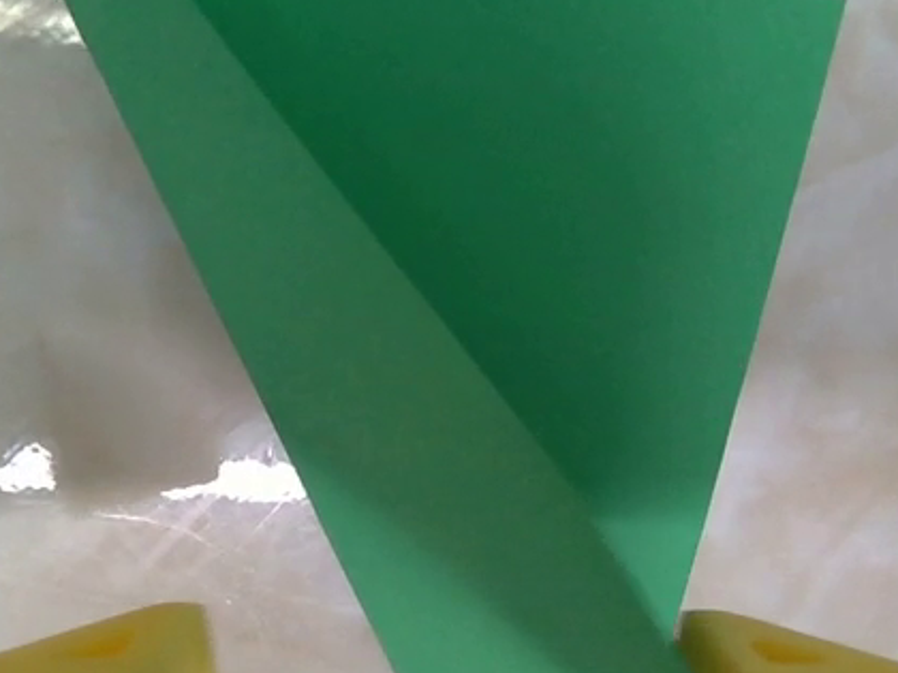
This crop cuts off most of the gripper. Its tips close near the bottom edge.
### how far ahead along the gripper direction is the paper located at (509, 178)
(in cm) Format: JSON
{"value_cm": 3.3}

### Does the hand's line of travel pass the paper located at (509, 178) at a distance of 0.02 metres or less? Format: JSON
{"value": false}

